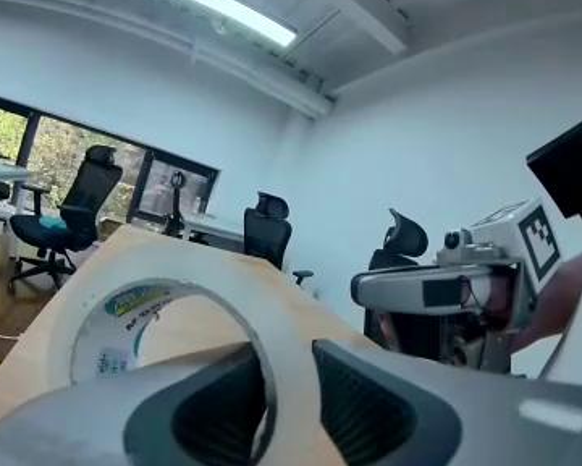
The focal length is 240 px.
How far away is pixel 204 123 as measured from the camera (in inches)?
100.07

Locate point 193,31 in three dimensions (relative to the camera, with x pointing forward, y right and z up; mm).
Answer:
(1930, -993, 2065)

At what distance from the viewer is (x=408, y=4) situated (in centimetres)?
135.5

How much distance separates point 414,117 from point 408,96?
23.5cm

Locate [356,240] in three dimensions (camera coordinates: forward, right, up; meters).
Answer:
(1.806, 0.491, -0.057)

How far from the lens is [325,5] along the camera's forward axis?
5.283 ft

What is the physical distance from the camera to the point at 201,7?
1.759 meters

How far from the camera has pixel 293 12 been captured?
1754 mm

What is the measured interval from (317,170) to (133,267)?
2.457 m

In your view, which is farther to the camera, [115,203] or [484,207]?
[115,203]

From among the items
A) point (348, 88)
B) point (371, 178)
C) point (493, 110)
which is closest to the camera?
point (493, 110)

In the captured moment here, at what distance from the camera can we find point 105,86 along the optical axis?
78.77 inches

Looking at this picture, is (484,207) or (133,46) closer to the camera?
(484,207)

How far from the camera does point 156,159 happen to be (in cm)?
250.7

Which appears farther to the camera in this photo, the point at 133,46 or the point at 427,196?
the point at 133,46

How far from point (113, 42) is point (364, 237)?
330.1 centimetres

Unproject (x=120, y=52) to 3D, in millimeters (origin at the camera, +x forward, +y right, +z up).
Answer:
(1950, -1893, 1995)

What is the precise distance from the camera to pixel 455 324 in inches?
6.85

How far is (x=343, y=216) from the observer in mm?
1986

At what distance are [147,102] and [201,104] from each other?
608mm

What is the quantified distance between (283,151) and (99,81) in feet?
7.563

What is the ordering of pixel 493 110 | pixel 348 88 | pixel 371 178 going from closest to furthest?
pixel 493 110, pixel 371 178, pixel 348 88

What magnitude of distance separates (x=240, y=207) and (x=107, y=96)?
2.029m
